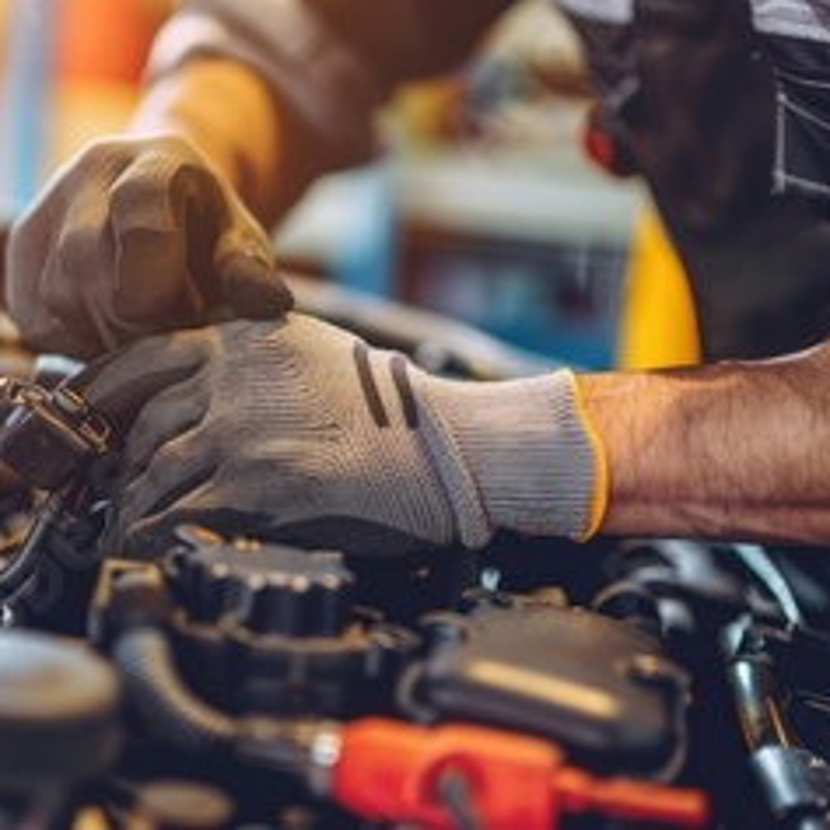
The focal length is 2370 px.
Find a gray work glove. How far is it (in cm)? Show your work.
Location: (334, 443)
Edge pixels: (75, 386), (600, 471)
Span in the image = sqrt((600 - 75)**2 + (471 - 386)**2) = 532 px
Physical span ~ 21.4 cm
Depth = focal length * physical span / span in the image = 2370 * 21.4 / 532 = 95.3 cm
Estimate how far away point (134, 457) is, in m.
0.95
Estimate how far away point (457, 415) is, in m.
0.98
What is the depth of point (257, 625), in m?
0.80
